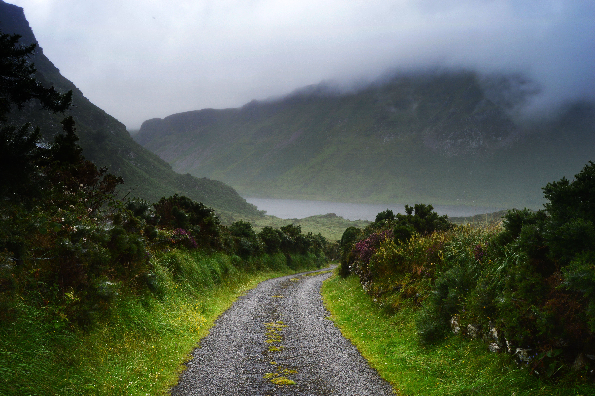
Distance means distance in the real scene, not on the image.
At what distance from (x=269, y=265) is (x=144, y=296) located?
20.0 metres

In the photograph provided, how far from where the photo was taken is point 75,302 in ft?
19.5

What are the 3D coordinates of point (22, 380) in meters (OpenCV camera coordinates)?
(-3.68, 2.43, 4.17)

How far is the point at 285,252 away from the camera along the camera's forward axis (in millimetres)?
35250

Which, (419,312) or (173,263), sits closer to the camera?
(419,312)

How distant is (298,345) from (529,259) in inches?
223

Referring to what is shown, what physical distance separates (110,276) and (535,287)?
9.19 meters

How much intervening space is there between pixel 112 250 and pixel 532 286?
30.8ft

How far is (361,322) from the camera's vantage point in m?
10.3

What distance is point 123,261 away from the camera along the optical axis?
28.9 feet

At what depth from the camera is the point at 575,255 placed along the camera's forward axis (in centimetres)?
492

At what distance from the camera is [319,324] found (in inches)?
420

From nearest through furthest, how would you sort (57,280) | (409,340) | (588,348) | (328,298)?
(588,348)
(57,280)
(409,340)
(328,298)

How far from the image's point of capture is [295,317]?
37.4 ft

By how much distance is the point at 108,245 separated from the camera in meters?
8.25

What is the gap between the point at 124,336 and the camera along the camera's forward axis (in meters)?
6.79

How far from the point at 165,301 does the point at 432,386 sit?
7.97 meters

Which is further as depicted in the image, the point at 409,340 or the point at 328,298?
the point at 328,298

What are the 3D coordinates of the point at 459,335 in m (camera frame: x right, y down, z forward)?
(3.54, 3.01, 6.83)

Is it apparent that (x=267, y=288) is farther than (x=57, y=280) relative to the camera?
Yes

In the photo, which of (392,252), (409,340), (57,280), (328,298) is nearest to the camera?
(57,280)

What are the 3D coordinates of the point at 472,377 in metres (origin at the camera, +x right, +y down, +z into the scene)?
(3.15, 3.22, 5.62)

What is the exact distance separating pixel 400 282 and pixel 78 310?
9.41 m
